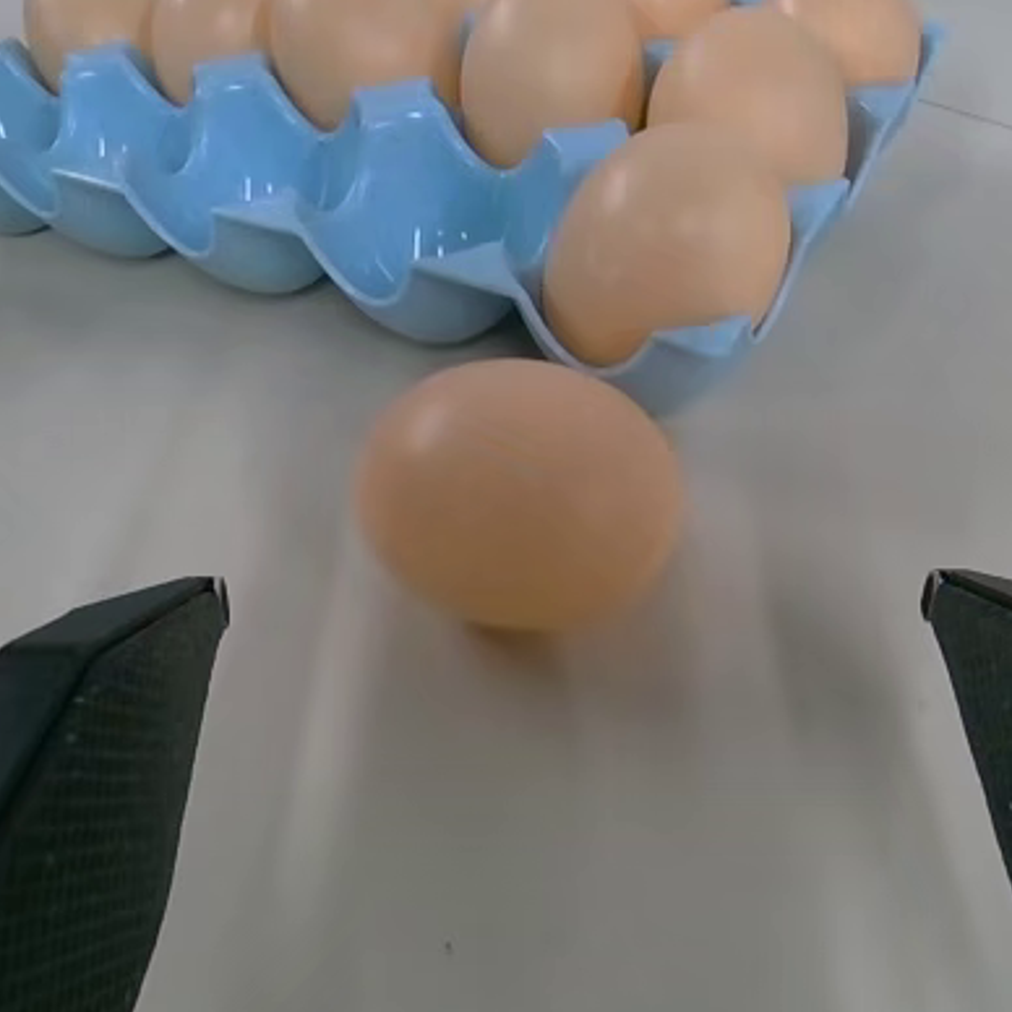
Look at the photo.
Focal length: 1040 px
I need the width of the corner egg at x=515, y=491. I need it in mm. Around 48 millimetres, I'd say.
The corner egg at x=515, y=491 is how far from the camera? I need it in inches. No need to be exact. I'd estimate 6 inches.
